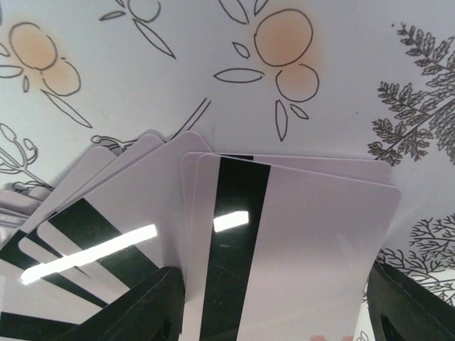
To aim directly at the top striped card near [290, 242], the end effector must shift, in its own camera frame, up.
